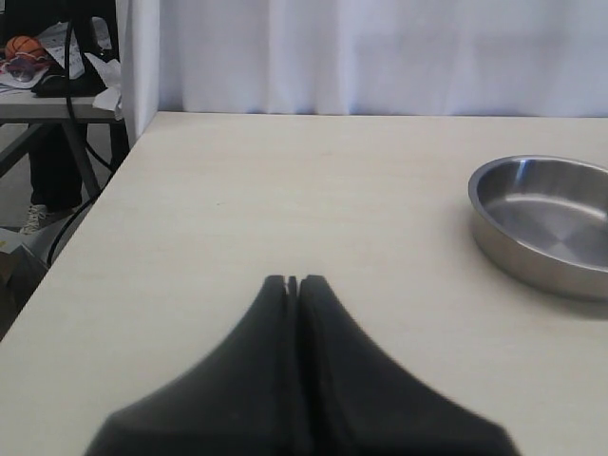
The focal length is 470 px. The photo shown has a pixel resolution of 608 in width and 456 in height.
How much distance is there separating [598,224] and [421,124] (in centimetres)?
27.7

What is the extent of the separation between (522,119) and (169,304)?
1.808 feet

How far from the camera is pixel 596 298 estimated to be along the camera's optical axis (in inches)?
13.66

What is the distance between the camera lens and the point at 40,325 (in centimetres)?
36.3

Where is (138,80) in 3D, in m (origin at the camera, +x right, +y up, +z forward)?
(-0.223, 0.172, 0.640)

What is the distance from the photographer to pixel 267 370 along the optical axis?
0.072 metres

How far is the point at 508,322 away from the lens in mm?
347

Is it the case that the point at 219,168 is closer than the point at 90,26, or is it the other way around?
the point at 219,168

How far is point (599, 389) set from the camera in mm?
298

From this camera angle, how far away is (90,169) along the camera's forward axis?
0.943 metres

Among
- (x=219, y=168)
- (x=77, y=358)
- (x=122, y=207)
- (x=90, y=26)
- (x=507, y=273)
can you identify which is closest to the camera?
(x=77, y=358)

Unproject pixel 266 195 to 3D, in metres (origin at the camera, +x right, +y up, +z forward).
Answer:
(-0.039, 0.013, 0.505)

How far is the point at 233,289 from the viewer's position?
38.7cm

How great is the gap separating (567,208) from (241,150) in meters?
0.370

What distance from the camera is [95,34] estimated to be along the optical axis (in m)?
0.819

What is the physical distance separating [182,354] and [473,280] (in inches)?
9.27

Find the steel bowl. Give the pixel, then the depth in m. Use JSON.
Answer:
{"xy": [547, 222], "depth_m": 0.449}

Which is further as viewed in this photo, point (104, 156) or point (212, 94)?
point (104, 156)
